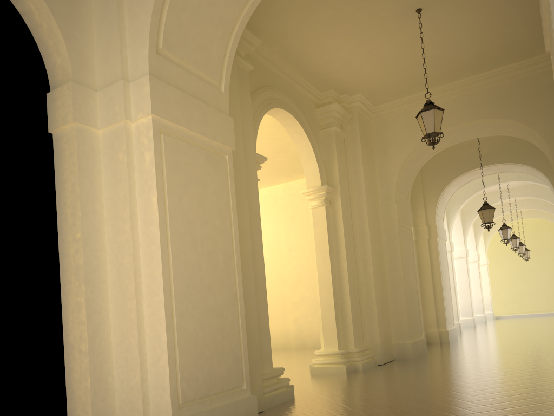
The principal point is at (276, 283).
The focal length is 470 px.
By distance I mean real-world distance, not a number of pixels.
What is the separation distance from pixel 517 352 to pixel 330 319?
4.85 meters

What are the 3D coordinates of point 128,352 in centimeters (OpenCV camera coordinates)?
(-155, 72, 494)

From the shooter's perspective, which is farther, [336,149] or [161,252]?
[336,149]

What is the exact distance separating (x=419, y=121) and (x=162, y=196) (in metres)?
5.41

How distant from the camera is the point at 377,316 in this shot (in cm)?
1147

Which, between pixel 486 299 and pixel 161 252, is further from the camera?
pixel 486 299

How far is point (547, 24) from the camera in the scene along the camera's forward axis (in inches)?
153

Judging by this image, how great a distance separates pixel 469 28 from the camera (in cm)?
916

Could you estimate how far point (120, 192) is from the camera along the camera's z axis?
16.5 feet

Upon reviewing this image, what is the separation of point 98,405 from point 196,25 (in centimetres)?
438

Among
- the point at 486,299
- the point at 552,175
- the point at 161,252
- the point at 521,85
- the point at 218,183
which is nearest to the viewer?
the point at 161,252

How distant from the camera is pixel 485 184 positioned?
2016cm

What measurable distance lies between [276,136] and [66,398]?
10972mm

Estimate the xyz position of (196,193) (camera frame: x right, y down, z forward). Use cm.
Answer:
(-93, -104, 544)

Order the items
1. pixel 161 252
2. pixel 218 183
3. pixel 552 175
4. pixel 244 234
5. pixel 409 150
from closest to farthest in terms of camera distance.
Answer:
1. pixel 161 252
2. pixel 218 183
3. pixel 244 234
4. pixel 409 150
5. pixel 552 175

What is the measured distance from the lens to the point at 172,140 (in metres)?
5.20

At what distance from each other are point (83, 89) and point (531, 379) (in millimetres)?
7723

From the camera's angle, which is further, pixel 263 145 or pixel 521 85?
pixel 263 145

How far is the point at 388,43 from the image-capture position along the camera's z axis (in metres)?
9.43

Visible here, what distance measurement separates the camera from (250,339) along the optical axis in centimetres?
689

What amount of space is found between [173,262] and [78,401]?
1.73 meters

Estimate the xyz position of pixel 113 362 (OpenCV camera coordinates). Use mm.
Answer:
(-1747, 842, 5059)

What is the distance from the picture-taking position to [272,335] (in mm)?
19400
